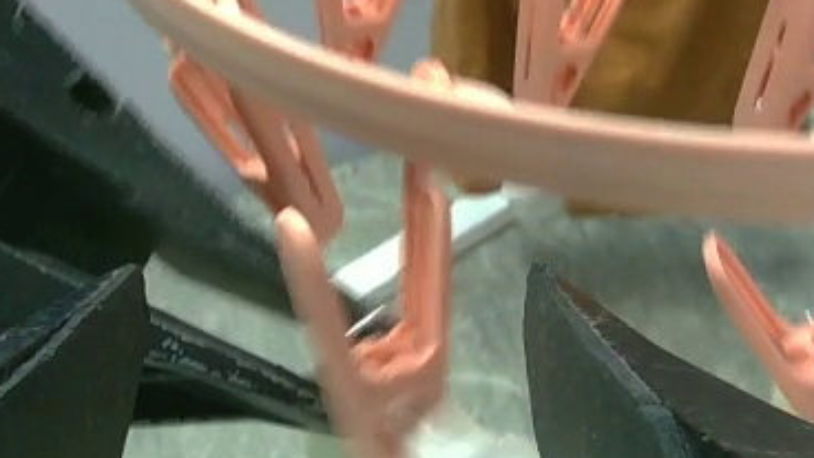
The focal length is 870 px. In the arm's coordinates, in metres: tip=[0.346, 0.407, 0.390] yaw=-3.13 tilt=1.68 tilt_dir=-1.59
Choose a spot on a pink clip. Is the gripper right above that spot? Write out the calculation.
Pink clip: at (394, 352)
Going straight down, the gripper lands at: (335, 299)
Error right in the image ≈ 0.005 m
Error up in the image ≈ 0.006 m (as if seen from straight overhead; perspective puts the point's pixel below the landing spot)
Image right, in the arm's axes = (cos(yaw), sin(yaw)) = (cos(-3.13), sin(-3.13)) = (-1.000, -0.012)
Image up, in the arm's axes = (-sin(yaw), cos(yaw)) = (0.012, -1.000)
Move = error right × image right + error up × image up = 0.005 × (-1.000, -0.012) + 0.006 × (0.012, -1.000) = (-0.005, -0.006) m
New position = tip + move = (0.346, 0.407) + (-0.005, -0.006) = (0.341, 0.401) m
Distance to move = √((-0.005)² + (-0.006)²) = 0.008 m
Lined up (within 0.02 m)? 0.008 < 0.02, so yes
